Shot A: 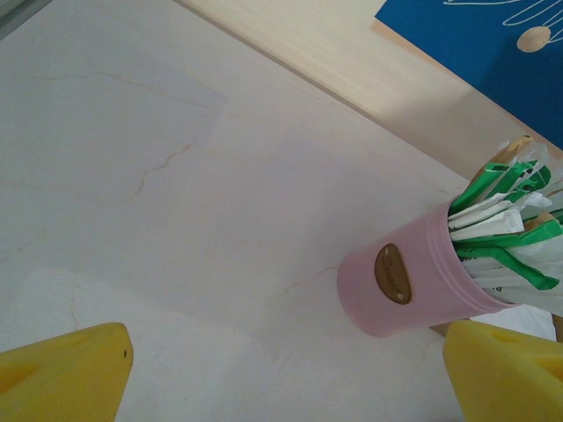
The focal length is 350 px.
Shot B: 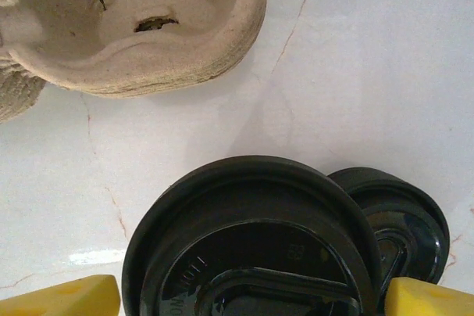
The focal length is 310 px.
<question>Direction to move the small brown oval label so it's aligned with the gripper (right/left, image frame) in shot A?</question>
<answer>Left</answer>
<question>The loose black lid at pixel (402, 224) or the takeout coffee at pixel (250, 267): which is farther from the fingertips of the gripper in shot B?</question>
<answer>The loose black lid</answer>
